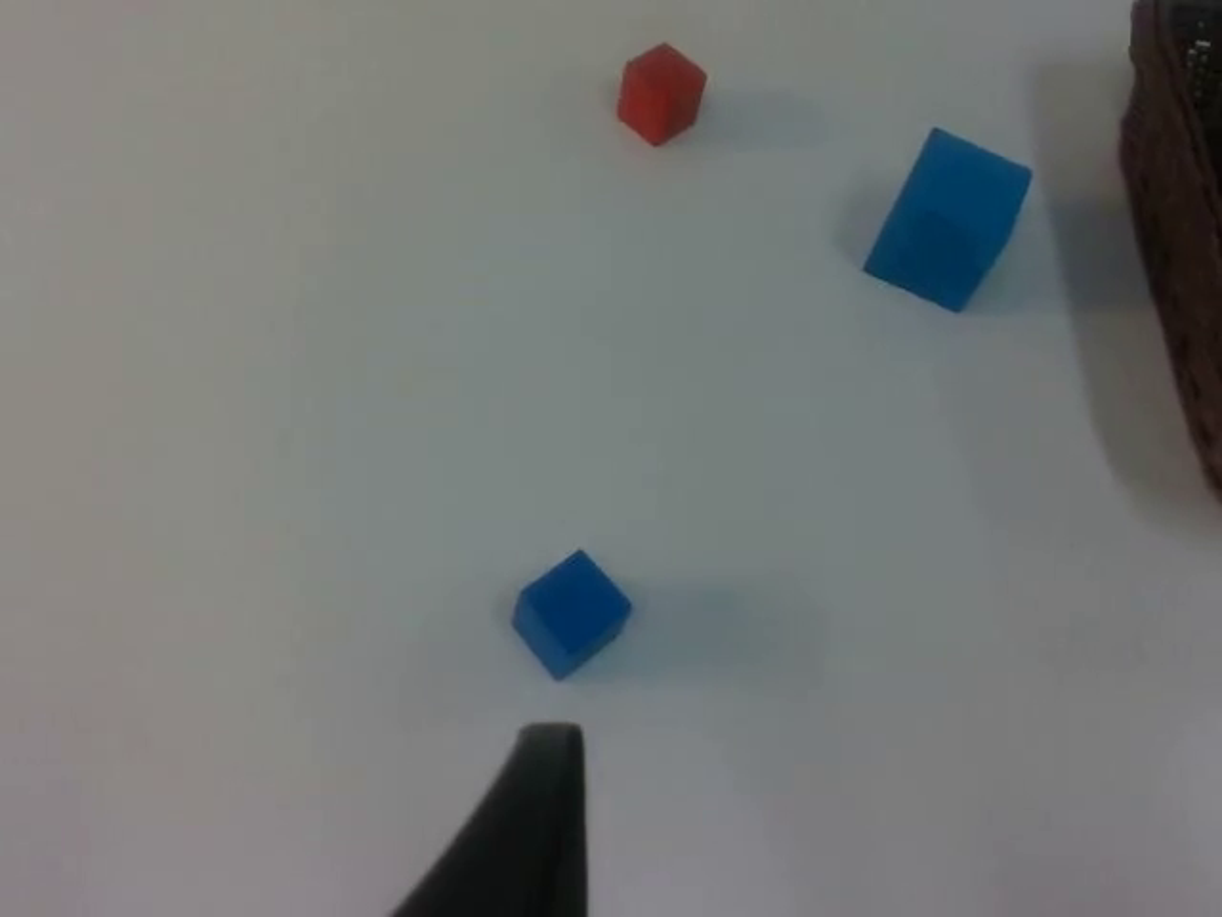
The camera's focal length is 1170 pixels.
How long is the small blue block @ (948,228) from one end to the other, in centimeters? Looks like 6.7 centimeters.
How wide is the cube @ (663,85), for grasping purposes, in centimeters? 4.3 centimeters wide.
Edge to edge, how wide is the small blue block @ (948,228), in centimeters? I'd put it at 4.7 centimeters.
How far back from the lens is the basket @ (1173,119), in centimeters? The depth is 52.7 centimeters.
